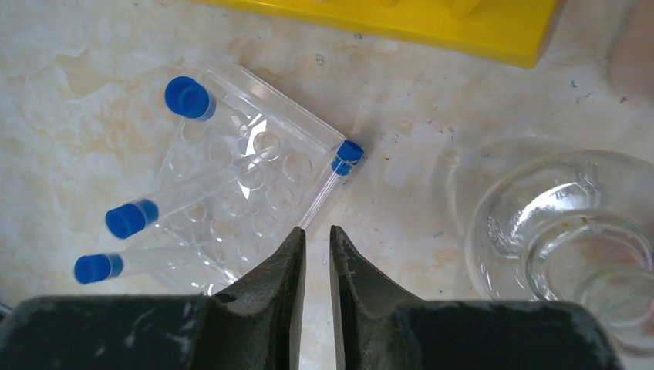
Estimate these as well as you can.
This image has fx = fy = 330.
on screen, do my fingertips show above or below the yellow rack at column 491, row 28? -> below
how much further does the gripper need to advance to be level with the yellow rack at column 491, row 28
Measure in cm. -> ~6.2 centimeters
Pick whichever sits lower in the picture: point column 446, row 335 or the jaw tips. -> point column 446, row 335
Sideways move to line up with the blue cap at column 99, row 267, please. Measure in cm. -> left 9.8 centimeters
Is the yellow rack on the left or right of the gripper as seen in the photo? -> right
